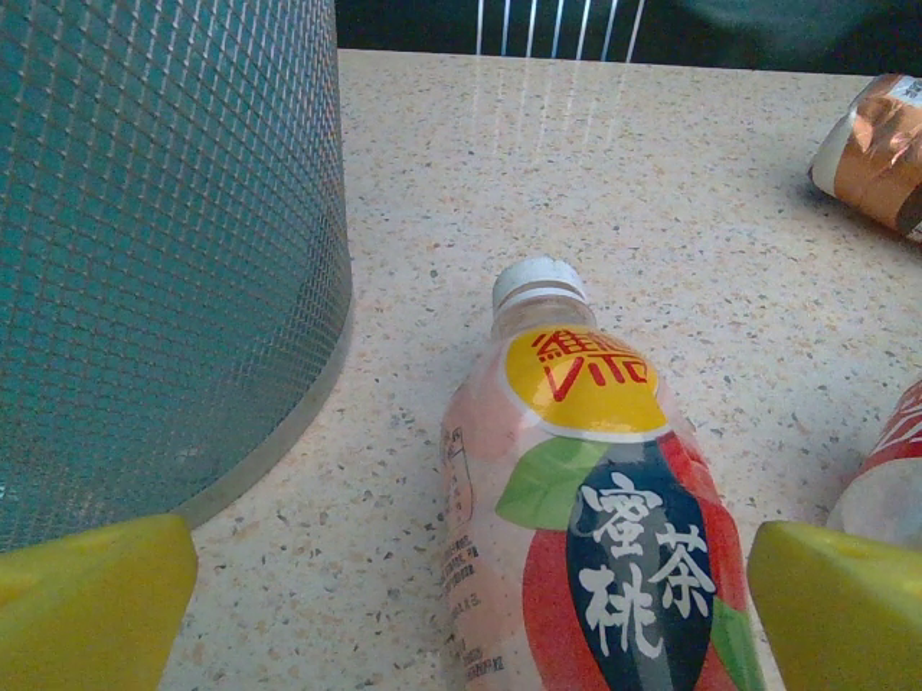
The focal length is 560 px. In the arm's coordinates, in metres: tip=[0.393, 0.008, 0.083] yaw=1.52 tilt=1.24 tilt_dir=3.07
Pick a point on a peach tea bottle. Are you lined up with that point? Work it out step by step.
Peach tea bottle: pixel (591, 534)
Where the gripper would land, going straight down: (461, 603)
Error right in the image ≈ 0.023 m
Error up in the image ≈ 0.006 m
Image right, in the arm's axes = (cos(yaw), sin(yaw)) = (cos(1.52), sin(1.52)) = (0.051, 0.999)
Image up, in the arm's axes = (-sin(yaw), cos(yaw)) = (-0.999, 0.051)
Move = error right · image right + error up · image up = 0.023 · (0.051, 0.999) + 0.006 · (-0.999, 0.051) = (-0.005, 0.023) m
Goal = tip + move = (0.393, 0.008) + (-0.005, 0.023) = (0.388, 0.031) m
Distance to move = √((-0.005)² + 0.023²) = 0.024 m
Lined up (within 0.02 m)? 0.024 ≥ 0.02, so no
